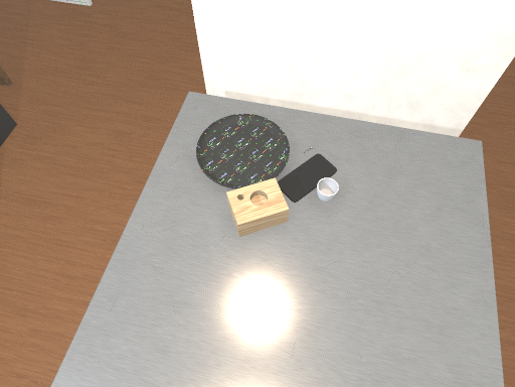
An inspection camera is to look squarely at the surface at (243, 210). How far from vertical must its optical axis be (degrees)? 0°
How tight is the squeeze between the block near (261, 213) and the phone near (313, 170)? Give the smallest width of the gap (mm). 14 mm
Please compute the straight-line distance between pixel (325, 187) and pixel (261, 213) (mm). 202 mm
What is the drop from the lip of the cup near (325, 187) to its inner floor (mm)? 37 mm
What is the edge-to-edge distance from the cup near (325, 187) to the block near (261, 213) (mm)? 92 mm
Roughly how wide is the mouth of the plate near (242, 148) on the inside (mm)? 243 mm
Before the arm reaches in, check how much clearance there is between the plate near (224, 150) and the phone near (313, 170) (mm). 12 mm
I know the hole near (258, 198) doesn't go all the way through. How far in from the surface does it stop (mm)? 21 mm
